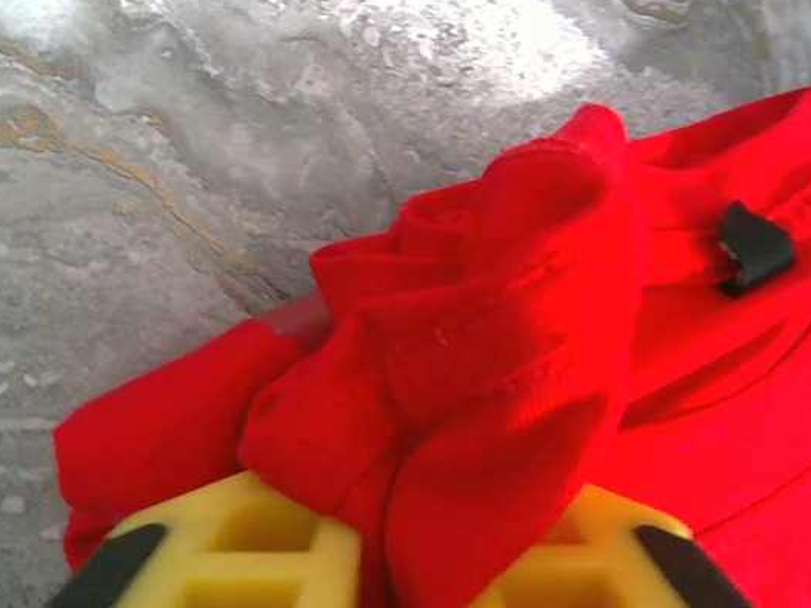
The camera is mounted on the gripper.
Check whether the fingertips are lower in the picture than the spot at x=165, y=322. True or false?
true

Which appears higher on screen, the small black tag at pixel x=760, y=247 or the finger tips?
the small black tag at pixel x=760, y=247

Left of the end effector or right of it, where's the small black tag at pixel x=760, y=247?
right

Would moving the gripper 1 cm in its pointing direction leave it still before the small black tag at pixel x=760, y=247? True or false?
true

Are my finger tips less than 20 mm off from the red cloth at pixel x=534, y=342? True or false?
false

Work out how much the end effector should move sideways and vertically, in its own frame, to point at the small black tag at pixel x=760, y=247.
6.5 cm right; 2.4 cm up

